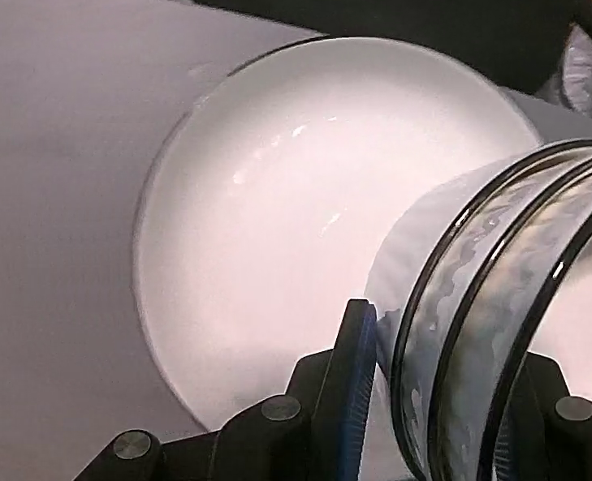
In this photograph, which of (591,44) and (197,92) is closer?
(197,92)

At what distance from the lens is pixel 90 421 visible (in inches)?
8.04

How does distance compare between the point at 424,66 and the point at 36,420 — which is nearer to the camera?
the point at 424,66

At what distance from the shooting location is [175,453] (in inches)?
3.15

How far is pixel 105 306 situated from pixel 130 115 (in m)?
0.080

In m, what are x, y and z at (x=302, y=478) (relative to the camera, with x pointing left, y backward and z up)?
(0.001, -0.071, -0.037)

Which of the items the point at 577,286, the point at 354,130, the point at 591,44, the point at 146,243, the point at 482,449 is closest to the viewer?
the point at 482,449

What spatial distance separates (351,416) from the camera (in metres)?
0.085

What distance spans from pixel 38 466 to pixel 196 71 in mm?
198

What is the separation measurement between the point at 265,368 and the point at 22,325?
11.4 centimetres

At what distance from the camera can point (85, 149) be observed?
7.88 inches

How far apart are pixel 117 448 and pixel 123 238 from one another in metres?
0.138

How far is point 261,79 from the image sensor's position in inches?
6.83

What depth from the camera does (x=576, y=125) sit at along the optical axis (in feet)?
0.768

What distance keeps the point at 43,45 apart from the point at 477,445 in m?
0.223

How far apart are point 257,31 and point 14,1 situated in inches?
4.87

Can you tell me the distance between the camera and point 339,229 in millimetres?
196

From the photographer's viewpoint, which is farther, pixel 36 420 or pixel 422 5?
pixel 422 5

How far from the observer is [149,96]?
203 millimetres

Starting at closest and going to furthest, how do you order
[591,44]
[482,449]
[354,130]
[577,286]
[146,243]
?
[482,449] → [577,286] → [146,243] → [354,130] → [591,44]

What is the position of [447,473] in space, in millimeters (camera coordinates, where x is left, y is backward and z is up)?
(-27, -87, -46)

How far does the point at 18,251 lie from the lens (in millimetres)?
197

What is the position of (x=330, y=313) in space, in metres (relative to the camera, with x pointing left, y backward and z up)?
(-0.013, -0.193, -0.028)
